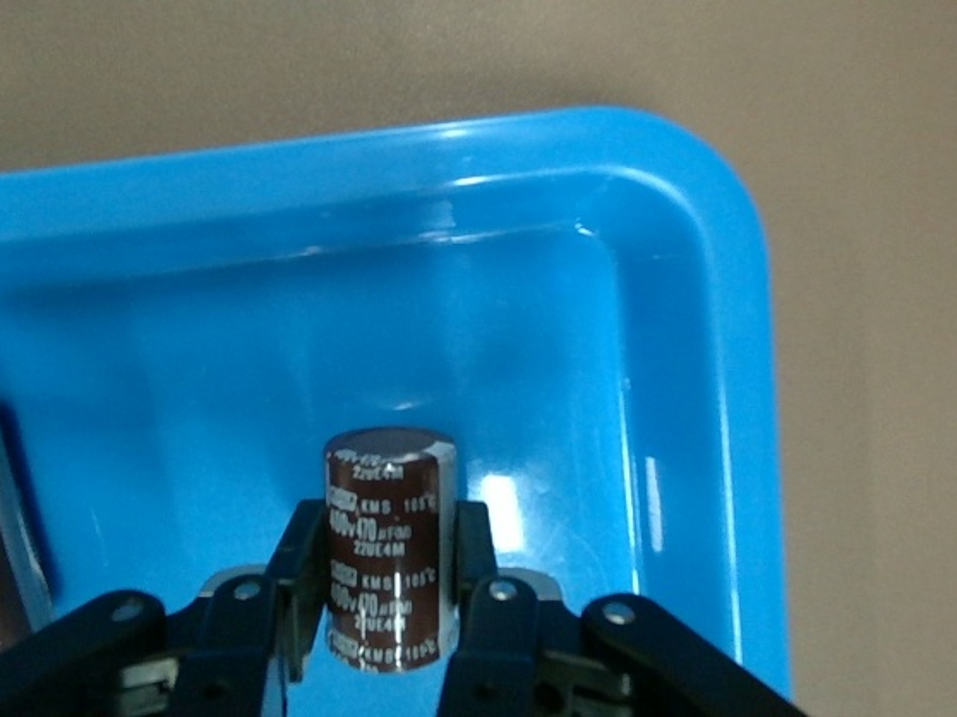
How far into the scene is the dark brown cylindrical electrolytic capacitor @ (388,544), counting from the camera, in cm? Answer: 13.6 centimetres
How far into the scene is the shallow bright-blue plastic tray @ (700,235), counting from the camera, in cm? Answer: 13.9 centimetres
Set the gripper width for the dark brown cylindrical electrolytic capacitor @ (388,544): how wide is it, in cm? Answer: 2.7 centimetres
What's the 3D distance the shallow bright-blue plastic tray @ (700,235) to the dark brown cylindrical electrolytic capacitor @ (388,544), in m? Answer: 0.091 metres
